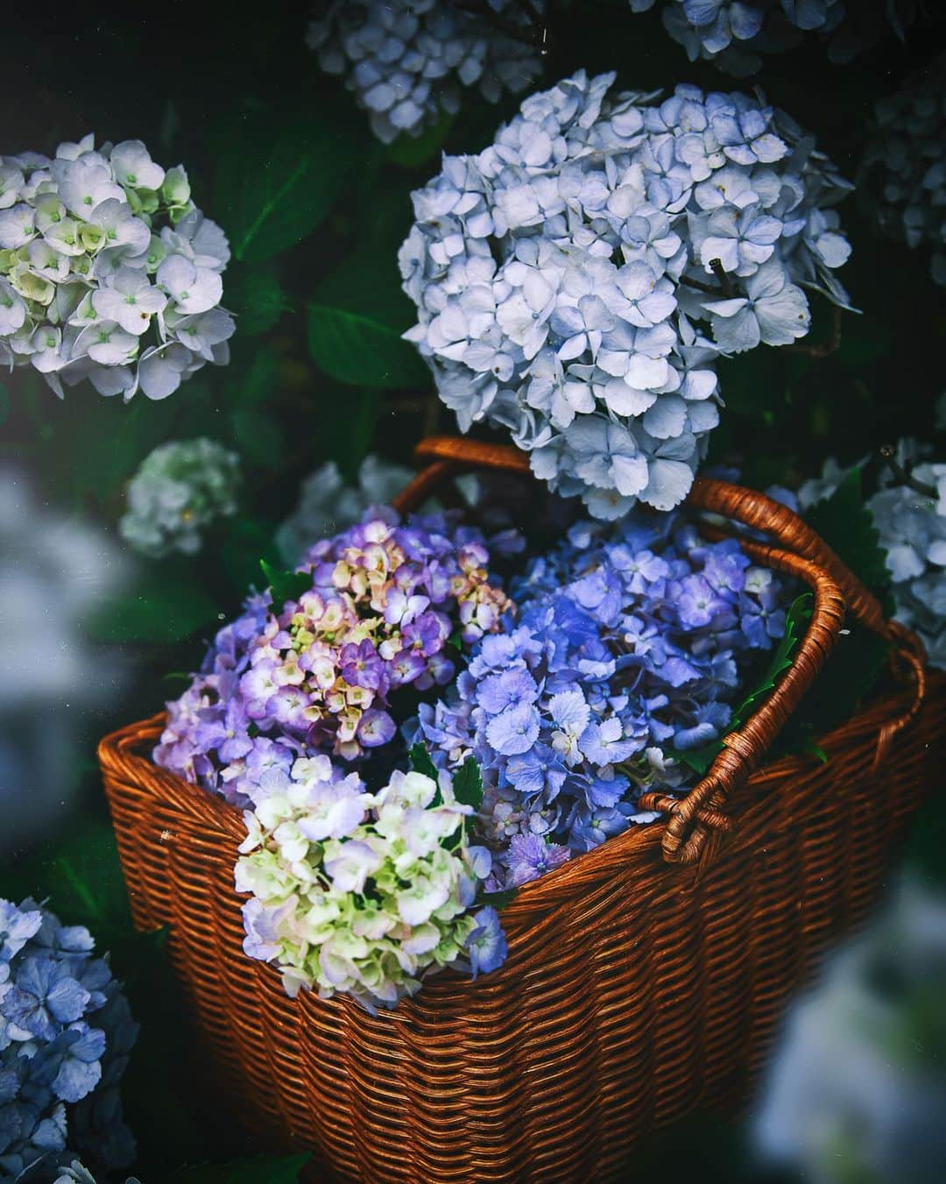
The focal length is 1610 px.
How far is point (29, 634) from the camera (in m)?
0.774
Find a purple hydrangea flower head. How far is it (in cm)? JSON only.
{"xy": [332, 654], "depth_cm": 70.1}
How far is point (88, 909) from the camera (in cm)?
79.2
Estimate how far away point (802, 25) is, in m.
0.718
